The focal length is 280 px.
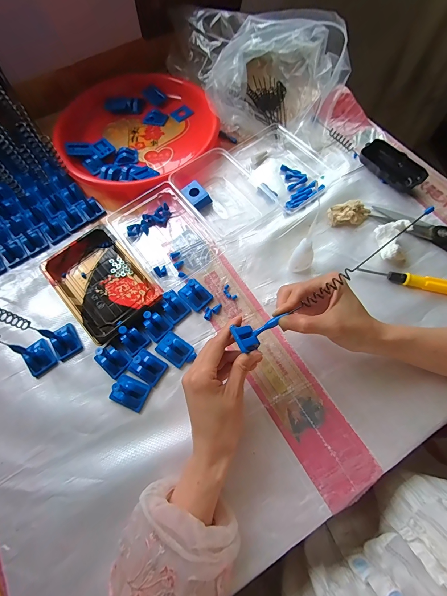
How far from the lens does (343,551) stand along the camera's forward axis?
361 millimetres

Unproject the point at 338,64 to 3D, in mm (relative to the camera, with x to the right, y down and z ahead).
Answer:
(201, -407, 494)

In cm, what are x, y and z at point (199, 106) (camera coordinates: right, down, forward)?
(-4.9, -39.1, 57.7)

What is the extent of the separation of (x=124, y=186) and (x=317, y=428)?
0.47 m

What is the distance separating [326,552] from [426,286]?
376 mm

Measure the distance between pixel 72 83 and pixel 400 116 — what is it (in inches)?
55.47

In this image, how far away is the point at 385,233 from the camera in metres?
0.42

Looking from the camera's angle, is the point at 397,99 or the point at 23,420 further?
the point at 397,99

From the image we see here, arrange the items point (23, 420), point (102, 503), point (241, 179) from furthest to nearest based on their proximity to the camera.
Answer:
point (241, 179)
point (23, 420)
point (102, 503)

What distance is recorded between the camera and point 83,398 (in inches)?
14.33

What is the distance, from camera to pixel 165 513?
0.820 feet

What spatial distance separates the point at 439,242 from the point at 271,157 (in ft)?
1.03

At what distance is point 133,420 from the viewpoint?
356 millimetres

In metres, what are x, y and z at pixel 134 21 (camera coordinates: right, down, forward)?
(-0.180, -0.559, 0.573)

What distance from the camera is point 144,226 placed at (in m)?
0.47

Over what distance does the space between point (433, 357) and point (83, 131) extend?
723 mm

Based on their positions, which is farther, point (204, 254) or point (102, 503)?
point (204, 254)

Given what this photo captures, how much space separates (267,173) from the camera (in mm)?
512

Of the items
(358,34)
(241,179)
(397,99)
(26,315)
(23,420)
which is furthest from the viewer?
(397,99)

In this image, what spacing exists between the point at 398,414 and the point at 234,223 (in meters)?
0.35

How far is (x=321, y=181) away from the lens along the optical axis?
0.49m

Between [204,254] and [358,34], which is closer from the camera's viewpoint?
[204,254]

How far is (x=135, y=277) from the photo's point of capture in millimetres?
428
